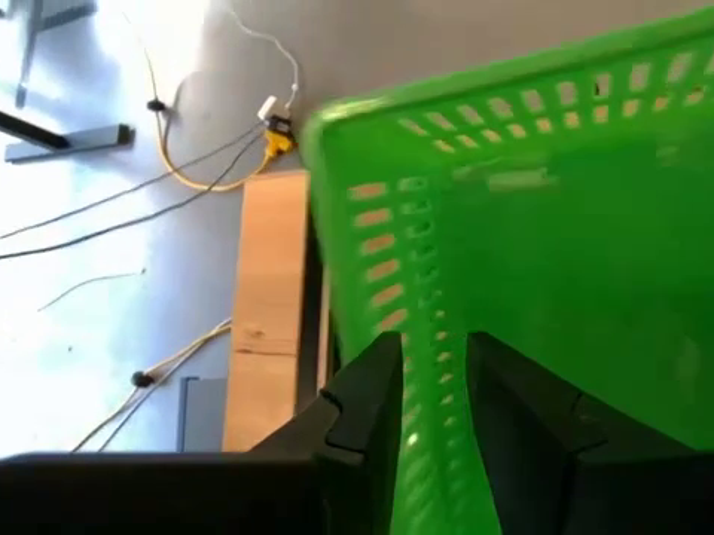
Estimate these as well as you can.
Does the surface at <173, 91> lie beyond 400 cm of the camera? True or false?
false
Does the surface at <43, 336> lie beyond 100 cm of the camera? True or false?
true
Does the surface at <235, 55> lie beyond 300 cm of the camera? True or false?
false
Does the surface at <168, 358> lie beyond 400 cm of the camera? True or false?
false
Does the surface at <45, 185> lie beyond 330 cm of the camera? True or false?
false
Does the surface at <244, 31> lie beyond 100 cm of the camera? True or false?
true
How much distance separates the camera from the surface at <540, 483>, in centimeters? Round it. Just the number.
6
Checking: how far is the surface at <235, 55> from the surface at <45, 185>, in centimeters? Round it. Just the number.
110
